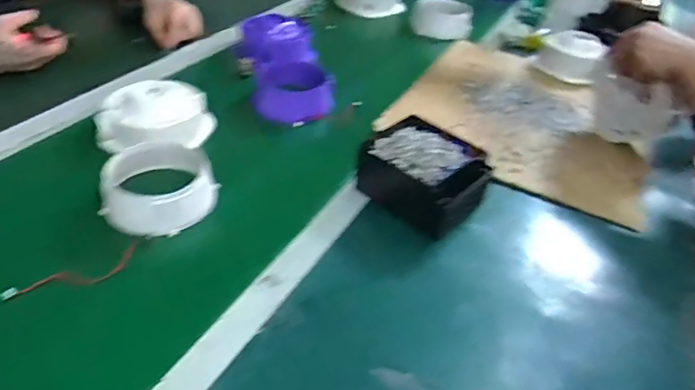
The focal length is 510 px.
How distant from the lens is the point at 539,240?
62.1 cm

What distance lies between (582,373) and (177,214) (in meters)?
0.460

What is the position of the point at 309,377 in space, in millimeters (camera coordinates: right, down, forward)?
(-35, 169, 477)

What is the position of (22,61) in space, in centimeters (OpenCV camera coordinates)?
(-51.8, -21.2, 81.6)

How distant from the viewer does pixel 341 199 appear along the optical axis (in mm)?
659

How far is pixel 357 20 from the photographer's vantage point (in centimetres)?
123.7

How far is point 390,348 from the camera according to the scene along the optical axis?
1.655 feet

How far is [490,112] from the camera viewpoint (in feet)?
2.999

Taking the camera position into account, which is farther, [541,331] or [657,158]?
[657,158]

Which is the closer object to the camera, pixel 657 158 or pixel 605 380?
pixel 605 380

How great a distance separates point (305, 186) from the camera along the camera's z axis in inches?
34.36

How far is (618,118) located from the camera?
0.837 m

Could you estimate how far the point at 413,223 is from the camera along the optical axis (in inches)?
24.28

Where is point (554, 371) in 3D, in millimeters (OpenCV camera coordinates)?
(204, 174, 504)

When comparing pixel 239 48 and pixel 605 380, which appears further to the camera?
pixel 239 48

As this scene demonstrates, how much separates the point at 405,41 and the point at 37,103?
2.522 feet

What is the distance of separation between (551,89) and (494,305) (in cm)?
62.4

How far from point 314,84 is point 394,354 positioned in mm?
476

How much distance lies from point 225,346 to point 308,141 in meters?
0.450

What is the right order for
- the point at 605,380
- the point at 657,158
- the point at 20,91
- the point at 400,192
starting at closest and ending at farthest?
the point at 605,380, the point at 400,192, the point at 657,158, the point at 20,91

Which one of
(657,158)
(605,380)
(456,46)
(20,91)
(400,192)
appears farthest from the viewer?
(456,46)

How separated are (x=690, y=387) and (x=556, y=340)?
124mm

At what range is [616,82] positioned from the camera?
82.8 cm
